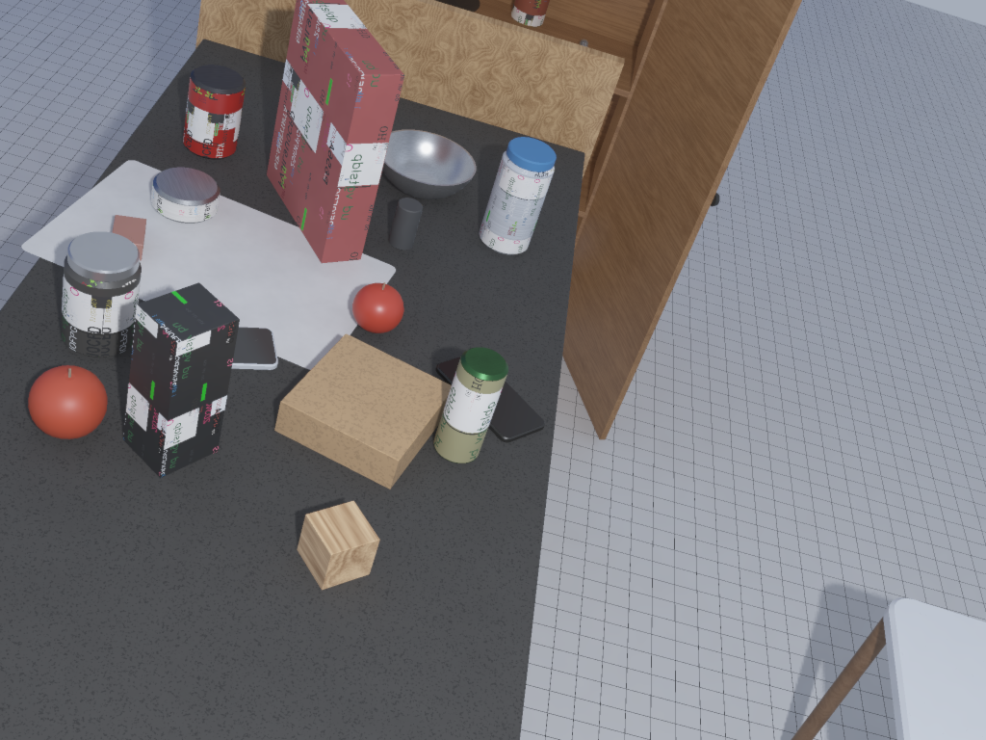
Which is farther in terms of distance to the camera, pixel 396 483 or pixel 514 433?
pixel 514 433

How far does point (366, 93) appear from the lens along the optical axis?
1.418 metres

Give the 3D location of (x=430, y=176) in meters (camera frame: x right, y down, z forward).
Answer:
(-0.092, -0.287, 1.793)

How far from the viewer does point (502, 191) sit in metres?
1.637

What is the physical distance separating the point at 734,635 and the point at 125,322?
1.459 metres

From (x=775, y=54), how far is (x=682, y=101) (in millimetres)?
303

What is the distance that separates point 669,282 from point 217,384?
1.364 m

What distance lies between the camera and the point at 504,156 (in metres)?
1.628

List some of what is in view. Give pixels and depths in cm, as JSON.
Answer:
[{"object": "jar", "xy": [100, 294], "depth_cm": 126.8}]

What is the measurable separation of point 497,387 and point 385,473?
150mm

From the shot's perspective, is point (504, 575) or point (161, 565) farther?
point (504, 575)

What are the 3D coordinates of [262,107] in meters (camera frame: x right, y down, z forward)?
(-0.348, -0.396, 1.824)

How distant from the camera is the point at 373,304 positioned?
144.9 cm

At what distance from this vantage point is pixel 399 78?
1.425 m

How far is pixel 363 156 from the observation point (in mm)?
1479

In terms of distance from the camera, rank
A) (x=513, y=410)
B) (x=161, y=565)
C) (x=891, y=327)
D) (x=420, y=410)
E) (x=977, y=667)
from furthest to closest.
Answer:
(x=891, y=327) → (x=977, y=667) → (x=513, y=410) → (x=420, y=410) → (x=161, y=565)

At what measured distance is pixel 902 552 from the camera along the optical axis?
2657mm

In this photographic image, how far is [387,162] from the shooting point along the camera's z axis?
1.763 metres
